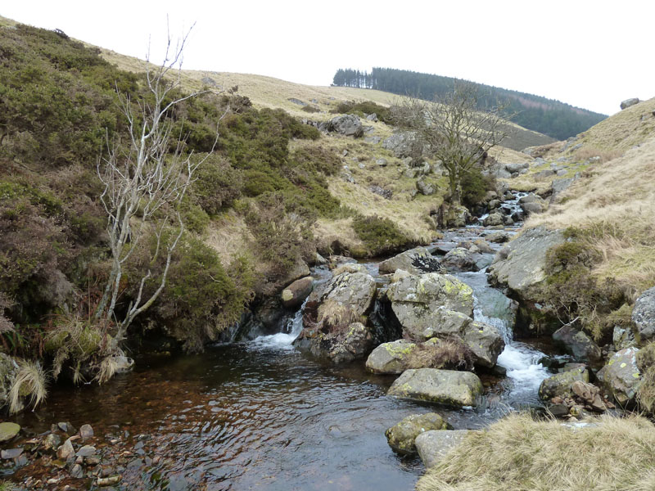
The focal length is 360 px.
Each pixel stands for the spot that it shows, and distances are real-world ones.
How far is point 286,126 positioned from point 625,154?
2775cm

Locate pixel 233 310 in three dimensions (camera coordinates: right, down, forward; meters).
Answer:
(-2.76, 1.91, 10.72)

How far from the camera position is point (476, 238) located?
23.5m

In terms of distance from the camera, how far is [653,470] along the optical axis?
13.0 ft

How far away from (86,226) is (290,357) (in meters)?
6.52

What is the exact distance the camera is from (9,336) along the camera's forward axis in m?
7.07

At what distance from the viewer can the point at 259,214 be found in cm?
1538

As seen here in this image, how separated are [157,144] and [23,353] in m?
5.26

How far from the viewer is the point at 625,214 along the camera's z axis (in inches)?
472

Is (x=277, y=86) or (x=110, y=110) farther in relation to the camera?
(x=277, y=86)

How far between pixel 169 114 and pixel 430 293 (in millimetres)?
18042

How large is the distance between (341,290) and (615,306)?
735cm

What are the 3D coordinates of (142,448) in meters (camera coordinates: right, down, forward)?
(-3.07, 3.35, 6.03)

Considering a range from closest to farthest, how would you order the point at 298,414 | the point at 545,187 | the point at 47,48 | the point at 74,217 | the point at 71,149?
the point at 298,414
the point at 74,217
the point at 71,149
the point at 47,48
the point at 545,187

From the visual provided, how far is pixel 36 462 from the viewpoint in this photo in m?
5.40

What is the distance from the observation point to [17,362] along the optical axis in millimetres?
7055

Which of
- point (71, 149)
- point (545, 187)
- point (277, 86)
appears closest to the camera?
point (71, 149)

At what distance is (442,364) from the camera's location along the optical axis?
8.97 m

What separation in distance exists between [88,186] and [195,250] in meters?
3.79

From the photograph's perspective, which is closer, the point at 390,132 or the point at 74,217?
the point at 74,217

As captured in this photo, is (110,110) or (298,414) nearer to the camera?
(298,414)

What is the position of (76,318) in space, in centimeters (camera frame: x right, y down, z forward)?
(-553, 162, 804)

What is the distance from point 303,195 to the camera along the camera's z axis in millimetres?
22375
